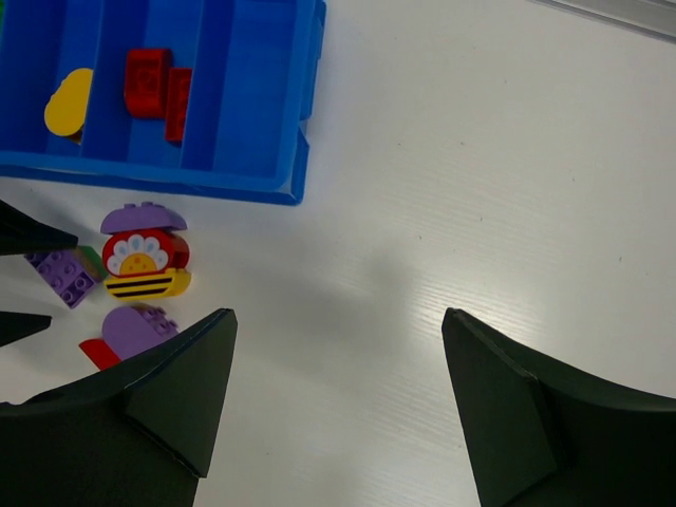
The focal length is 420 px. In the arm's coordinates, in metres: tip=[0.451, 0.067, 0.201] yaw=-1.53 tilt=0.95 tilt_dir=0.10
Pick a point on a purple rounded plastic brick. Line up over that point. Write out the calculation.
Purple rounded plastic brick: at (149, 216)
Going straight down, the gripper lands at: (361, 306)
Offset right in the picture ≈ -0.176 m
Offset up in the picture ≈ 0.078 m
Picture right, in the arm's axes = (cos(yaw), sin(yaw)) = (cos(-1.53), sin(-1.53)) = (0.041, -0.999)
Picture up, in the arm's axes = (-sin(yaw), cos(yaw)) = (0.999, 0.041)
Move = offset right × picture right + offset up × picture up = -0.176 × (0.041, -0.999) + 0.078 × (0.999, 0.041) = (0.071, 0.179) m
Target = tip + move = (0.451, 0.067) + (0.071, 0.179) = (0.522, 0.246) m
Distance to move = √(0.071² + 0.179²) = 0.193 m
Lined up before moving (within 0.02 m)? 0.193 ≥ 0.02, so no
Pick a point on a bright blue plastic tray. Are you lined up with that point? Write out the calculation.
Bright blue plastic tray: at (251, 52)
Going straight down, the gripper lands at: (361, 306)
Offset right in the picture ≈ -0.097 m
Offset up in the picture ≈ 0.231 m
Picture right, in the arm's axes = (cos(yaw), sin(yaw)) = (cos(-1.53), sin(-1.53)) = (0.041, -0.999)
Picture up, in the arm's axes = (-sin(yaw), cos(yaw)) = (0.999, 0.041)
Move = offset right × picture right + offset up × picture up = -0.097 × (0.041, -0.999) + 0.231 × (0.999, 0.041) = (0.227, 0.106) m
Target = tip + move = (0.451, 0.067) + (0.227, 0.106) = (0.678, 0.173) m
Distance to move = √(0.227² + 0.106²) = 0.251 m
Lined up (within 0.02 m)? 0.251 ≥ 0.02, so no
